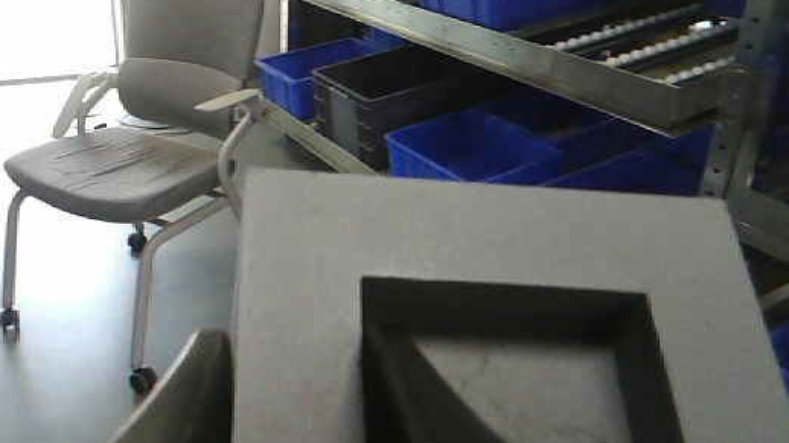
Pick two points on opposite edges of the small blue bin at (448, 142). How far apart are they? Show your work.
Real size ≈ 47.8 cm
Edges: (385, 139), (556, 149)
Size in the image = √((556 − 385)² + (149 − 139)²) = 171 px
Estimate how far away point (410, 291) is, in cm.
12.8
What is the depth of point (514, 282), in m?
0.127
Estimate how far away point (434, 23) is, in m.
1.964
